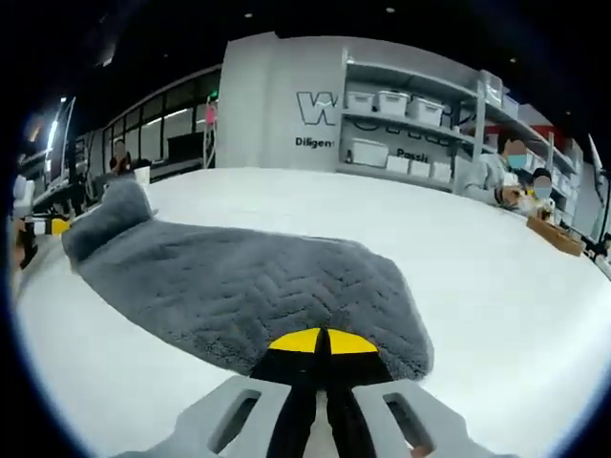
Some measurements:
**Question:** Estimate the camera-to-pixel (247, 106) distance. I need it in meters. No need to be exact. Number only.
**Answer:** 2.07

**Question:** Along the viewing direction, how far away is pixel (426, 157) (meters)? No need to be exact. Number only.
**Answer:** 2.21

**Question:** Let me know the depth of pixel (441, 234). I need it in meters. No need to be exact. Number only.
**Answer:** 0.32

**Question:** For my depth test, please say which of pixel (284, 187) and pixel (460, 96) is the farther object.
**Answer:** pixel (460, 96)

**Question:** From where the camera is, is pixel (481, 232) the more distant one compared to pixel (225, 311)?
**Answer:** yes

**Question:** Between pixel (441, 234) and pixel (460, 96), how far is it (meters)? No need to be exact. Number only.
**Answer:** 2.47

